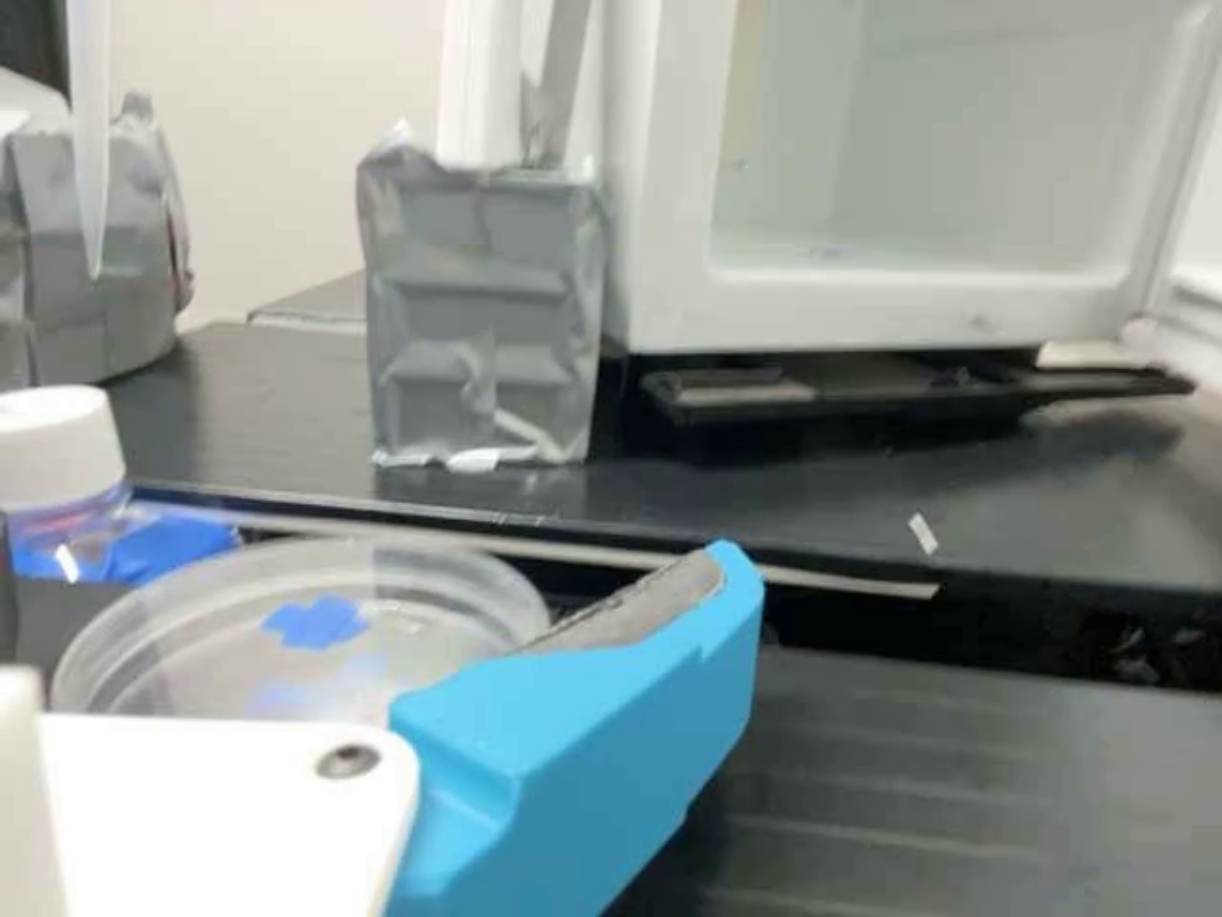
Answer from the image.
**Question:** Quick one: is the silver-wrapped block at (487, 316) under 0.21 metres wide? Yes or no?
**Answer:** yes

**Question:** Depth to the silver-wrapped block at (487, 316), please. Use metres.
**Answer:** Its depth is about 0.322 metres.

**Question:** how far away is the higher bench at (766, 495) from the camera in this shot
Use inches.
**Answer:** Depth: 12.9 inches.

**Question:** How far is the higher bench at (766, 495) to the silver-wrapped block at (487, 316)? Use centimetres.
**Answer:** Somewhere around 12.9 centimetres.

